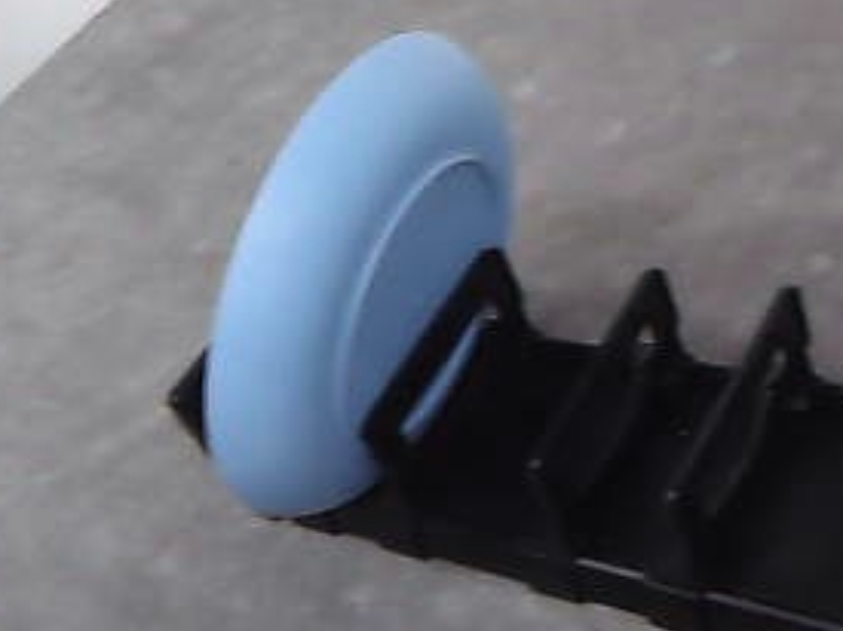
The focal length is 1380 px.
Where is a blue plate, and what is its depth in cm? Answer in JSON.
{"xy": [384, 188], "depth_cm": 47.9}
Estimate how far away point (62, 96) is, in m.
0.970
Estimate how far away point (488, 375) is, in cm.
60.5
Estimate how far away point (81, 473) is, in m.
0.683
